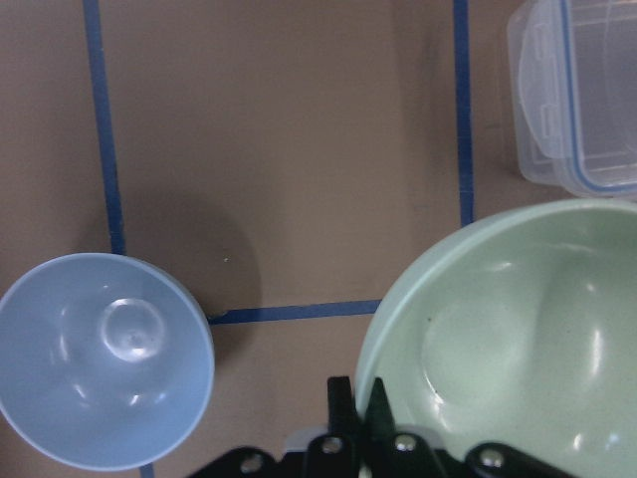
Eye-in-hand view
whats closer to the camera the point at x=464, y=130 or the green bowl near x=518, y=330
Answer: The green bowl near x=518, y=330
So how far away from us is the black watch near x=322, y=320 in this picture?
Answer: This image doesn't seem to have a black watch in it.
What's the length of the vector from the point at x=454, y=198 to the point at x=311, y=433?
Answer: 0.238 meters
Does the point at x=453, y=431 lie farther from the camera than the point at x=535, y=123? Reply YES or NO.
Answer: NO
